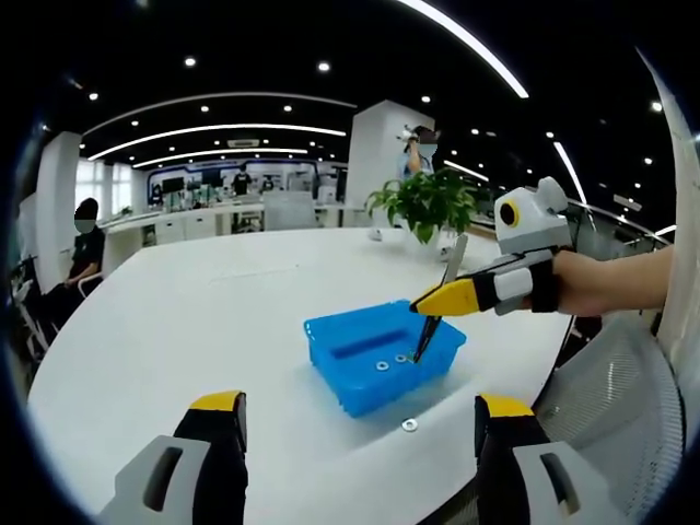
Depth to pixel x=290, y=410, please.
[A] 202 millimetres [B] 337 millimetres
[A]
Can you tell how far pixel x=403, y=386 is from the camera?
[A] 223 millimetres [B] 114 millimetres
[A]
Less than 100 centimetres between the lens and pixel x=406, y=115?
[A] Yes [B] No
[B]
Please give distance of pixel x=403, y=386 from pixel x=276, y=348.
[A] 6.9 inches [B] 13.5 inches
[A]
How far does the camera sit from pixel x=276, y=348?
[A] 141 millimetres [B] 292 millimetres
[B]
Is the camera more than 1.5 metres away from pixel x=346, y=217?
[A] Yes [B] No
[A]
